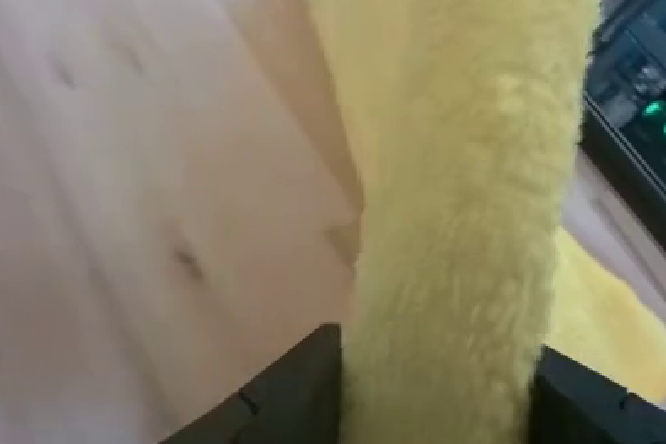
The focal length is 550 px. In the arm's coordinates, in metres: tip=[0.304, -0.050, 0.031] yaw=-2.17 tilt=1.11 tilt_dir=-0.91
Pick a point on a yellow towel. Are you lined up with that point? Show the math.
Yellow towel: at (444, 399)
Going straight down, the gripper lands at: (413, 343)
Gap right in the picture ≈ -0.007 m, after correcting for the viewing angle (in raw pixels, the point is right of the landing spot)
Gap up in the picture ≈ -0.019 m
Picture right, in the arm's axes = (cos(yaw), sin(yaw)) = (cos(-2.17), sin(-2.17)) = (-0.564, -0.826)
Picture up, in the arm's axes = (-sin(yaw), cos(yaw)) = (0.826, -0.564)
Move = gap right · picture right + gap up · picture up = -0.007 · (-0.564, -0.826) + (-0.019) · (0.826, -0.564) = (-0.012, 0.016) m
Target = tip + move = (0.304, -0.050) + (-0.012, 0.016) = (0.292, -0.034) m
Length of the move = √((-0.012)² + 0.016²) = 0.02000 m
Lined up (within 0.02 m)? 0.02000 ≥ 0.02, so no
